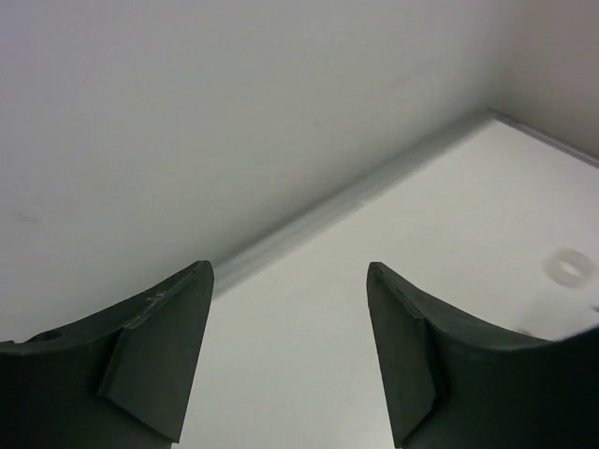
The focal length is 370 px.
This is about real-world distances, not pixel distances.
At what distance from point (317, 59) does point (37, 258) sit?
423 mm

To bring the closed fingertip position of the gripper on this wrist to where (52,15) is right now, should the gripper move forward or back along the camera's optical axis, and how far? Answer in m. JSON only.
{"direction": "forward", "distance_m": 0.152}

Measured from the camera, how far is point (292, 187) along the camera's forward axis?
0.607 m

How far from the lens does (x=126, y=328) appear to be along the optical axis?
0.266 ft

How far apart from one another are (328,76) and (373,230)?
246 mm

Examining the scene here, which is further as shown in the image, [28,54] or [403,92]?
[403,92]

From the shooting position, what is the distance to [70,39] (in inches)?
12.52

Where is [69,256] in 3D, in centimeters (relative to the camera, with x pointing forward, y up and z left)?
(44.0, -3.3, 28.3)

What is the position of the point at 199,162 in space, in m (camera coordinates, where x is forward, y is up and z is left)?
(0.473, 0.087, 0.132)

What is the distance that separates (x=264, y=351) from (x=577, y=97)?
0.760 metres

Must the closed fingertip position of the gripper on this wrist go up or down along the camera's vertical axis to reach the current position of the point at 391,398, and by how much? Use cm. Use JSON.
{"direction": "down", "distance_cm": 3.6}

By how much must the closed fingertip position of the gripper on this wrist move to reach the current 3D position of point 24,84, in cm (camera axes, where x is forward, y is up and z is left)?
(16.8, 14.4, 23.8)

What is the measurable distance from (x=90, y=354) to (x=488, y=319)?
51.6 centimetres

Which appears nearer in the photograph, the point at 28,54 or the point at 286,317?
the point at 28,54

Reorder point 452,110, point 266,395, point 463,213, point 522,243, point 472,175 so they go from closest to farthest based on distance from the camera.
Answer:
point 266,395
point 522,243
point 463,213
point 472,175
point 452,110

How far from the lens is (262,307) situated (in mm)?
519

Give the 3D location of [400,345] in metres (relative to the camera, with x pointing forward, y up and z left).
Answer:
(0.100, -0.032, -0.027)

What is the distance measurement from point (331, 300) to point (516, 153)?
0.475 metres

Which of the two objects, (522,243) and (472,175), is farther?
(472,175)

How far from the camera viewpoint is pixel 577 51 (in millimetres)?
673

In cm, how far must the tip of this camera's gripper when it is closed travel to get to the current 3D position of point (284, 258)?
42.5

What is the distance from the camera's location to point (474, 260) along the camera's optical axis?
1.788ft

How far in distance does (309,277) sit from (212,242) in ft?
0.528

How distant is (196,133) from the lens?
0.445 meters

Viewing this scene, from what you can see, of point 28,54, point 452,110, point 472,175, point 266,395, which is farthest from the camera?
point 452,110

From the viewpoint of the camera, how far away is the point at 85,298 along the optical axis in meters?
0.490

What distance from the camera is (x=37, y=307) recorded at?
1.490 ft
